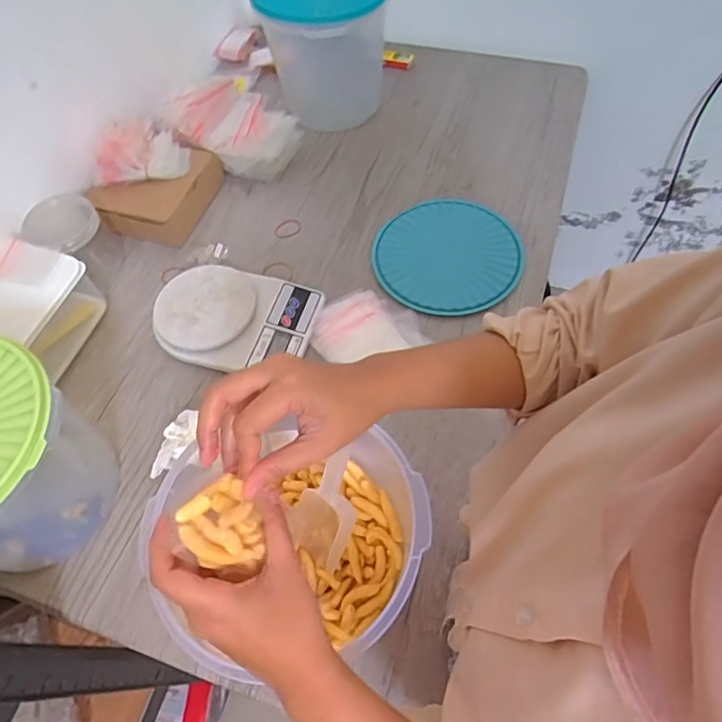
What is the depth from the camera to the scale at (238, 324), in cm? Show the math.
Edges: (154, 301), (309, 340)
True span across the view: about 21.1 cm
Span in pixels = sqrt((309 - 154)^2 + (340 - 301)^2) = 160 px
Focal length: about 530 px
Distance from the camera = focal length * true span / span in pixels = 530 * 21.1 / 160 = 69.9 cm
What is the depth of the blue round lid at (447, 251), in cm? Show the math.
Edges: (371, 258), (524, 258)
True span across the view: about 21.7 cm
Span in pixels = 524 - 371 = 153 px
Distance from the camera = focal length * true span / span in pixels = 530 * 21.7 / 153 = 75.2 cm
